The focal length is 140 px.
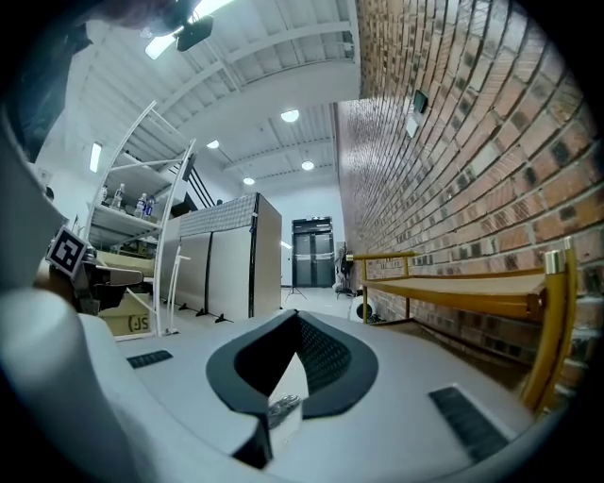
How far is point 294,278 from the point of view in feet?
19.18

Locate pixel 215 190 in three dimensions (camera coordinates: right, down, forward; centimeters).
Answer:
(-352.3, -207.0, 548.9)

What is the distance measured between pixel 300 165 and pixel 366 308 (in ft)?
23.00

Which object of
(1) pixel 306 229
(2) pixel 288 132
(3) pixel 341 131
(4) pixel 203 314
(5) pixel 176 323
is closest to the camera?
(5) pixel 176 323

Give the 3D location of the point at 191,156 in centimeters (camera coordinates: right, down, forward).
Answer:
(-324.3, -250.5, 339.2)

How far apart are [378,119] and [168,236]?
403.0 centimetres

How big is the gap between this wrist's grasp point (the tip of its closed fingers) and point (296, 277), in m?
5.95

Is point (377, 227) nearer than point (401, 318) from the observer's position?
No

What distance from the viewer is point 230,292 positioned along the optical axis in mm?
1702

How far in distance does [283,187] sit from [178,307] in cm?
643.7

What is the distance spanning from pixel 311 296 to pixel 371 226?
2.84 metres

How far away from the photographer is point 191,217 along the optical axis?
2348mm

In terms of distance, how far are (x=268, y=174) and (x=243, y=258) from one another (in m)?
6.50

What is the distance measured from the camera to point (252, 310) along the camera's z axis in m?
1.56

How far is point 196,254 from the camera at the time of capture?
2.09 meters

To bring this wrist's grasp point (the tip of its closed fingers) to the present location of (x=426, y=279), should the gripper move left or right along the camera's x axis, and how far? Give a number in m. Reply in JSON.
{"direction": "right", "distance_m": 0.514}

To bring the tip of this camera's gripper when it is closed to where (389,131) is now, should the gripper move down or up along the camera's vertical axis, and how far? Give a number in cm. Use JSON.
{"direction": "up", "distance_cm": 81.4}

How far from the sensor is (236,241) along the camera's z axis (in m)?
1.84

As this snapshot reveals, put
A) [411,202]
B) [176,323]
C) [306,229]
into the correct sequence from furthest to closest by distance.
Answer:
[306,229] → [176,323] → [411,202]

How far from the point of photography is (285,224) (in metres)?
6.46

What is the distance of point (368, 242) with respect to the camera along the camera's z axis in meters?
1.87

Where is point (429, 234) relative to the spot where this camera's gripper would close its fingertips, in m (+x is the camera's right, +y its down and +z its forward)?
(0.662, -0.071, 0.448)

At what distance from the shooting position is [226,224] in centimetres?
196.4

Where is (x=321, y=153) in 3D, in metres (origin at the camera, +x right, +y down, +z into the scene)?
(1.039, -3.677, 5.597)

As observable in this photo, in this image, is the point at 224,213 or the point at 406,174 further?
the point at 224,213

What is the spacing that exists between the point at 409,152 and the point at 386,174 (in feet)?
1.34

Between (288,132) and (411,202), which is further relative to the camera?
(288,132)
